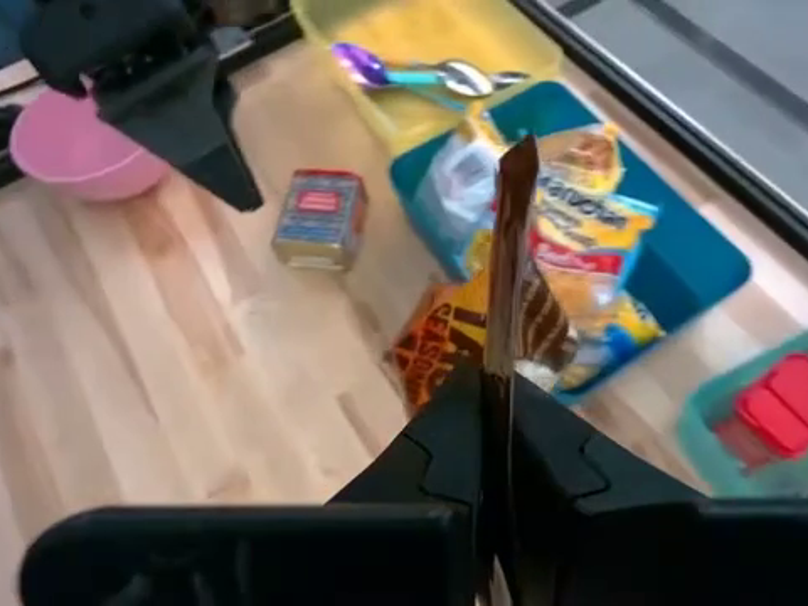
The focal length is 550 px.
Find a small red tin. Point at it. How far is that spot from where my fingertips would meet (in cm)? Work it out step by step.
Where the fingertips would meet: pixel (493, 391), depth ~ 10.9 cm
Small red tin: pixel (318, 219), depth ~ 47.8 cm
Ahead = object depth - fingertip depth = 47.8 - 10.9 = 36.9 cm
Right of the fingertips ~ -11.6 cm
Down from the fingertips ~ -8.7 cm
Distance = sqrt(ahead**2 + right**2 + down**2) = sqrt(36.9**2 + (-11.6)**2 + (-8.7)**2) = 39.6 cm
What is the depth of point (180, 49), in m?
0.252
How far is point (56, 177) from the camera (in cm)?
52.1
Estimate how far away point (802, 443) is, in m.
0.331
